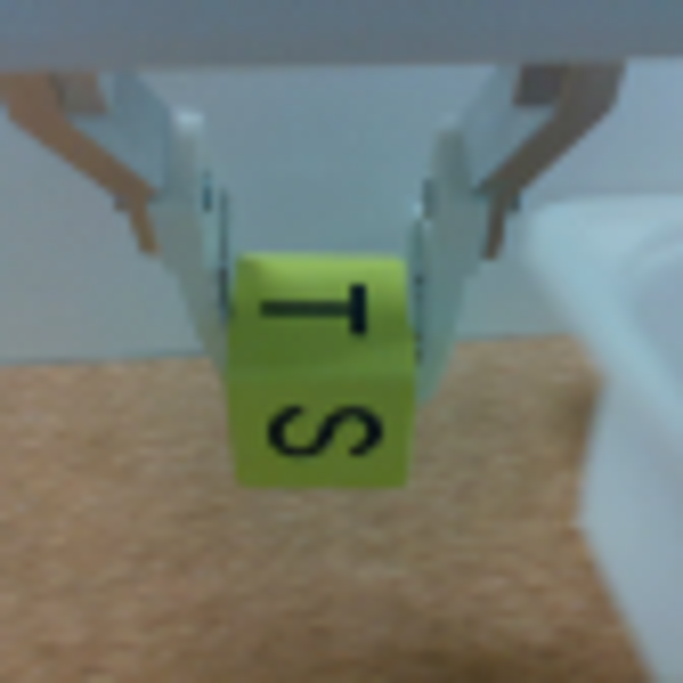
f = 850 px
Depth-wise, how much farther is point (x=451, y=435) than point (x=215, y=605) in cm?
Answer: 7.9
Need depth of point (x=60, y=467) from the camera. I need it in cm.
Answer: 33.0
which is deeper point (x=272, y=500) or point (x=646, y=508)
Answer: point (x=272, y=500)
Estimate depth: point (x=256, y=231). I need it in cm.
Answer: 37.0
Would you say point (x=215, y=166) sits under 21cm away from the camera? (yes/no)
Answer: no
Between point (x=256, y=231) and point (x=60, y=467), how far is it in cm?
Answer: 12.6
